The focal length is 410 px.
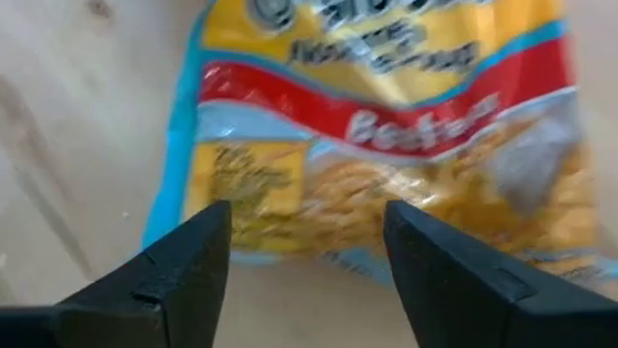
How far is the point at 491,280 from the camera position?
6.9cm

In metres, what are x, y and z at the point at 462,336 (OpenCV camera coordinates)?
(0.027, 0.029, 0.076)

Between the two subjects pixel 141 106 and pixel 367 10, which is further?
pixel 141 106

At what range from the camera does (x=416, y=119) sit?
0.122 metres

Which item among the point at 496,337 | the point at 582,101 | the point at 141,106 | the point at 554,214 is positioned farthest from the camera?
the point at 141,106

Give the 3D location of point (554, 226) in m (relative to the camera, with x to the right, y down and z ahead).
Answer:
(0.066, 0.014, 0.116)

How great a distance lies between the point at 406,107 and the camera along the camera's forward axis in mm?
123

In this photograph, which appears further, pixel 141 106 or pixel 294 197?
pixel 141 106

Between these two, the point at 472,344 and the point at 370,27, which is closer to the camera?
the point at 472,344

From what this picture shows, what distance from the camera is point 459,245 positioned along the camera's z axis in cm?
8.2

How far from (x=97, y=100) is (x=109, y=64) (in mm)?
18

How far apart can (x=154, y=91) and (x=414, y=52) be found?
0.114m

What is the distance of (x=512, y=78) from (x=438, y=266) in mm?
66

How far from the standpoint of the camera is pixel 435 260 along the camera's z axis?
8.3 centimetres

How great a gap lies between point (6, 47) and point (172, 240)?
20.1 centimetres

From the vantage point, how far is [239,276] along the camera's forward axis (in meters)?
0.155

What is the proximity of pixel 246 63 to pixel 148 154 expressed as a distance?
69 millimetres

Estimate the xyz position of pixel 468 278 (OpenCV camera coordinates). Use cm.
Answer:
(2.7, 1.8, 7.3)

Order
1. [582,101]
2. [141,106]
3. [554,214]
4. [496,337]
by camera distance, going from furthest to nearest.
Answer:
[141,106] > [582,101] > [554,214] > [496,337]

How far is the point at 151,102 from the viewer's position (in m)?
0.177

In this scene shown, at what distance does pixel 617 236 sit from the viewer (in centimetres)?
13.4

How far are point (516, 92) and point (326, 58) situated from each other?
0.055 meters

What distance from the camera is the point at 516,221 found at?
11.8cm
